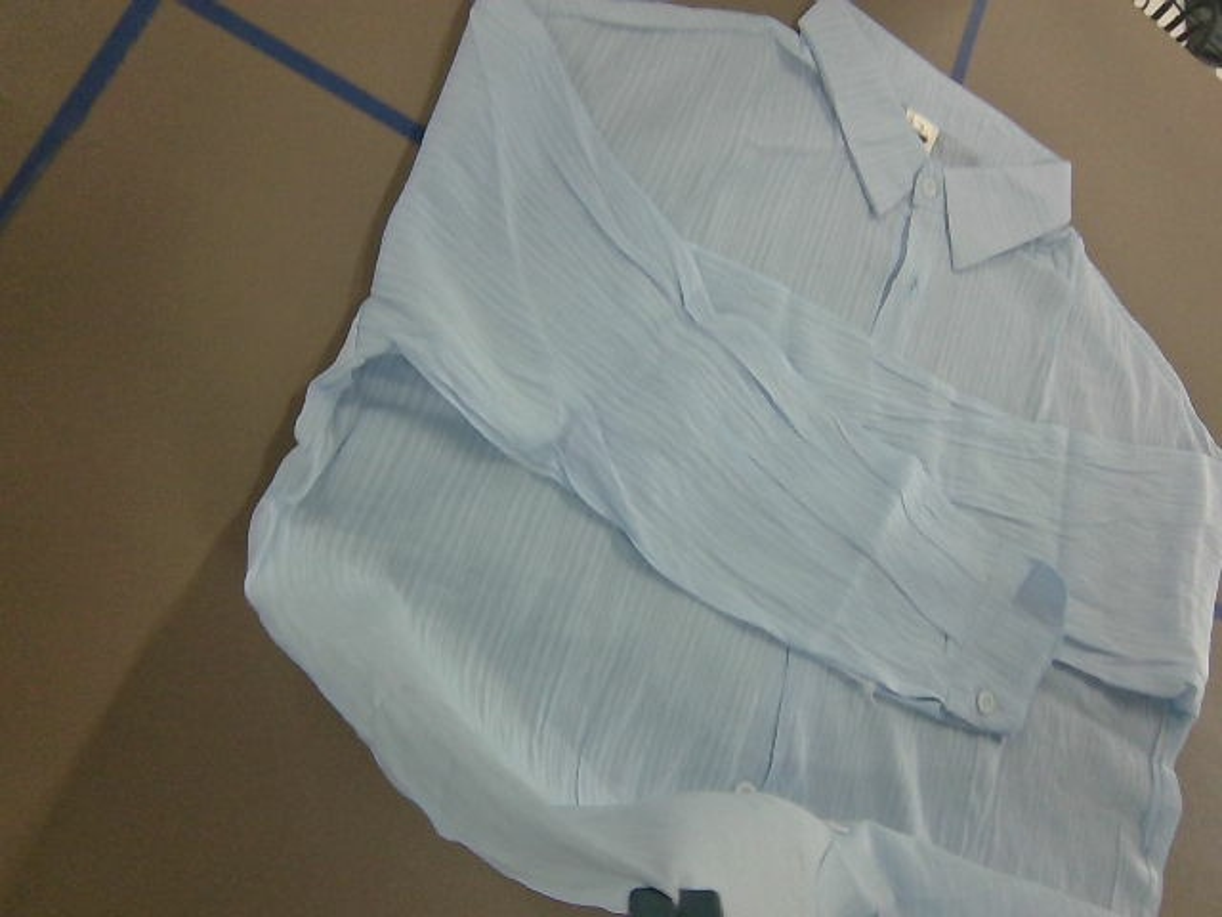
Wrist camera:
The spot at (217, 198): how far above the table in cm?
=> 0.0
